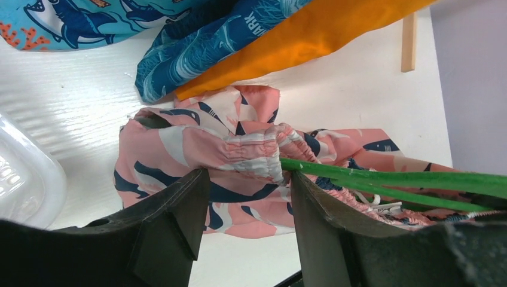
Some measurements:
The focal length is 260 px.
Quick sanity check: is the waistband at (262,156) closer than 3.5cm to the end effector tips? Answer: Yes
